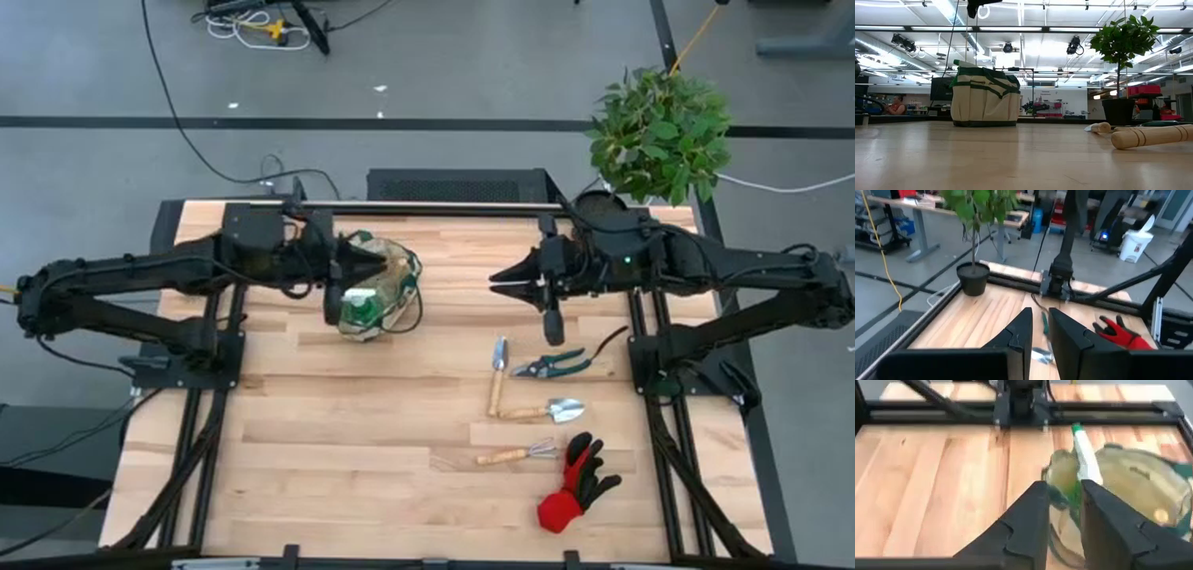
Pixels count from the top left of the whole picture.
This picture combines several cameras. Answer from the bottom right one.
Q: Is the green spray bottle seen at column 1086, row 461 inside 60cm of the manipulator's finger tips? Answer yes or no.
A: yes
